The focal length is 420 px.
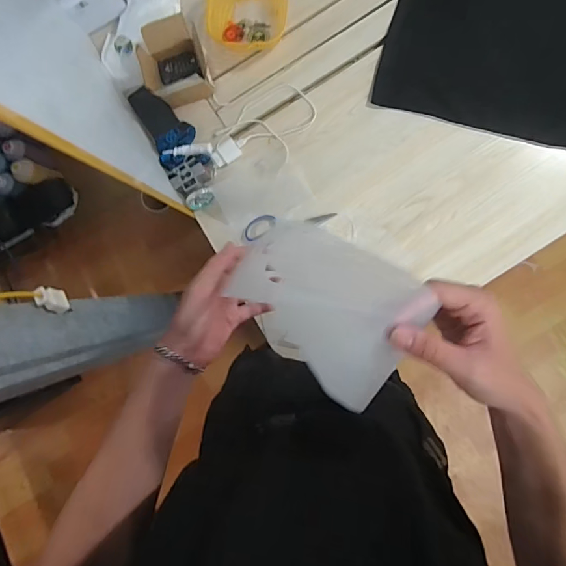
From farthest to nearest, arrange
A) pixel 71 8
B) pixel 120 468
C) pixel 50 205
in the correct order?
pixel 50 205 > pixel 71 8 > pixel 120 468

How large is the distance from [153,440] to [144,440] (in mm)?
13

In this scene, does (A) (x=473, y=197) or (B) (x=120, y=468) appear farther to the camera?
(A) (x=473, y=197)

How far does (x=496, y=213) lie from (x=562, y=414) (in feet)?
3.724

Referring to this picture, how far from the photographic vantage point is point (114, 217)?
1.603 metres

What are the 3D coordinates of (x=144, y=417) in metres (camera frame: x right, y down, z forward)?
(-0.144, 0.134, 0.472)

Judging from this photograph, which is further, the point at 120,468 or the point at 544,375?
the point at 544,375

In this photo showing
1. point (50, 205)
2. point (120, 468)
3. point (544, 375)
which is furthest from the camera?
point (50, 205)

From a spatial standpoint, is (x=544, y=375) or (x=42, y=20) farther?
(x=544, y=375)

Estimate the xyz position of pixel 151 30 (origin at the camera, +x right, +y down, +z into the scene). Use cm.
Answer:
(-26.7, -51.7, 78.5)

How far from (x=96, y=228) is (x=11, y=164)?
38.7 cm

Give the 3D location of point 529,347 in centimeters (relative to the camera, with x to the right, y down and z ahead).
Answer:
(95.8, 23.2, 163.4)

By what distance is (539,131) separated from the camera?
82.5 cm

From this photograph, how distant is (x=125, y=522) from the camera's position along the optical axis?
473 millimetres

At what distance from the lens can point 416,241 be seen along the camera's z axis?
811mm

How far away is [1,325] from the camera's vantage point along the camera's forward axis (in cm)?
50.0

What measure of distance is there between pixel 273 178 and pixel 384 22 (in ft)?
1.371

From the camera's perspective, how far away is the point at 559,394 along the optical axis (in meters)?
1.566

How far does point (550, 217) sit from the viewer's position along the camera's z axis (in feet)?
2.625

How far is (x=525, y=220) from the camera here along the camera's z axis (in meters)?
0.802

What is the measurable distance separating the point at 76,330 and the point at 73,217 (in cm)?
129.2

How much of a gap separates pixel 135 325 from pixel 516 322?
58.64 inches

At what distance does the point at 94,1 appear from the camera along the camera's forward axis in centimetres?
82.2
